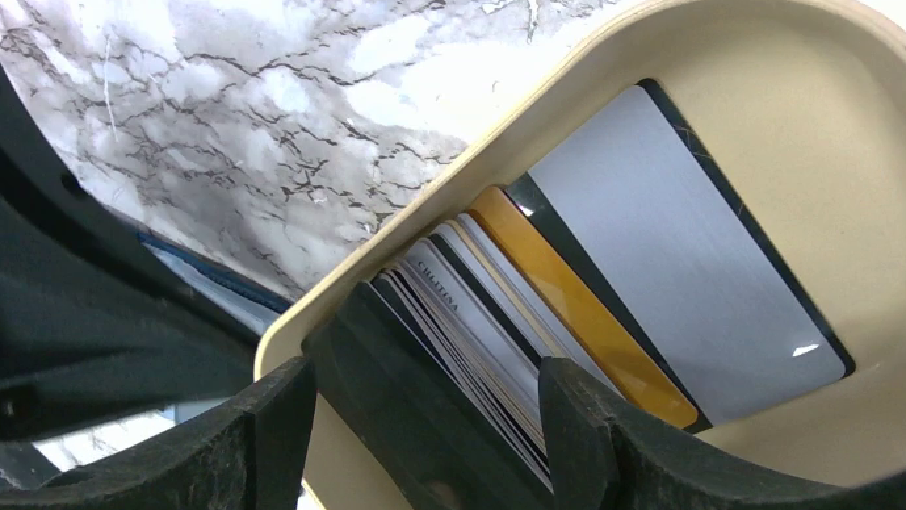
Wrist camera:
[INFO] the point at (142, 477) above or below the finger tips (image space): below
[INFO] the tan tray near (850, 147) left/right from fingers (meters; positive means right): 0.09
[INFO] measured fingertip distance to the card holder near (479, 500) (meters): 0.05
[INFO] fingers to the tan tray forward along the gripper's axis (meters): 0.02
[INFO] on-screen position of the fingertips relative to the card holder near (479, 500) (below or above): above
